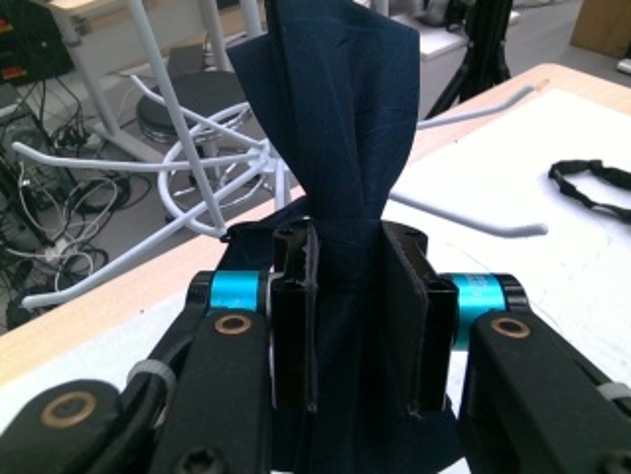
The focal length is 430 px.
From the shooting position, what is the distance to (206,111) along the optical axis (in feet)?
3.494

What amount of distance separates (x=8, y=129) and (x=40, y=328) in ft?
3.991

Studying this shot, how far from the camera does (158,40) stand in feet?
5.504

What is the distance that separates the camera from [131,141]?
1667mm

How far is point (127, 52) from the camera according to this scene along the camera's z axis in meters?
1.605

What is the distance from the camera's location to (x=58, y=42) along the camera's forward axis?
222.1 centimetres

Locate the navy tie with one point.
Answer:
(351, 149)

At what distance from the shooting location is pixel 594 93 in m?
0.593

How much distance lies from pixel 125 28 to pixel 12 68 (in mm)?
1068

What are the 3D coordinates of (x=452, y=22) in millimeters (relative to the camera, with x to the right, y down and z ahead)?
(692, -1084, 2170)

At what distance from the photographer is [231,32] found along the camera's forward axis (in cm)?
246.9

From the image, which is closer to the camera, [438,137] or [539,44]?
[438,137]

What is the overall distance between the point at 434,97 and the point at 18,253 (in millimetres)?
1650

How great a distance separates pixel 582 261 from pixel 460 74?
1.208 metres

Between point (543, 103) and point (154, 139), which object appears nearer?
point (543, 103)

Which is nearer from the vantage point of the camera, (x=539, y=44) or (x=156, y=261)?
(x=156, y=261)

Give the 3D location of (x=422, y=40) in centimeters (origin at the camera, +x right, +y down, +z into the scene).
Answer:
(53.1, -97.2, 212.2)

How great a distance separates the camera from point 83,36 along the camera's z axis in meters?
1.478
